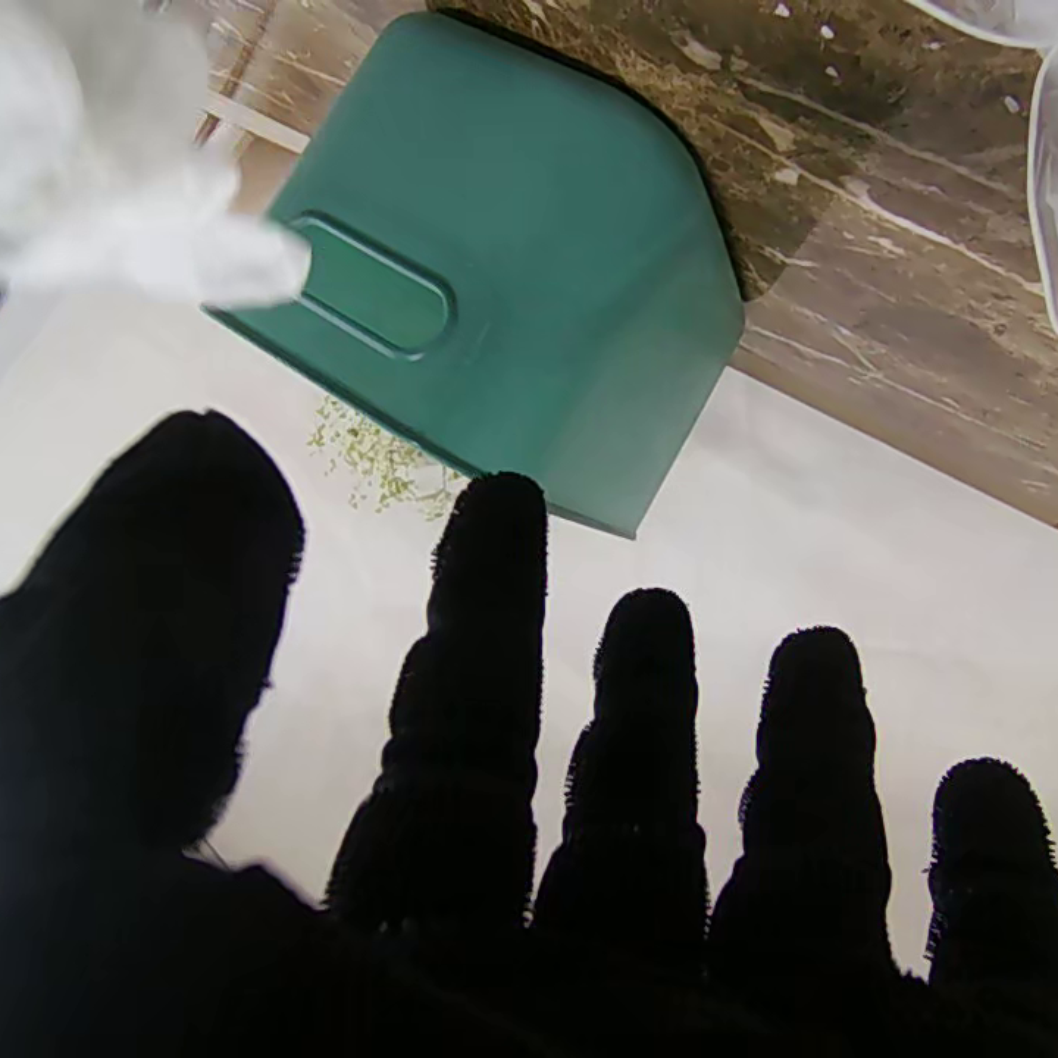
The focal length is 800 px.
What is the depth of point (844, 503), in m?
0.601
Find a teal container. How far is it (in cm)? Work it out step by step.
Position in the image: (510, 318)
Opposite edges: (414, 441), (606, 84)
Apparent size = √((606 − 414)² + (441 − 84)²) = 405 px
True size ≈ 14.2 cm
Distance = focal length × true size / apparent size = 800 × 14.2 / 405 = 28.0 cm
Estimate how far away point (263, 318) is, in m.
0.293
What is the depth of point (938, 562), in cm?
56.8
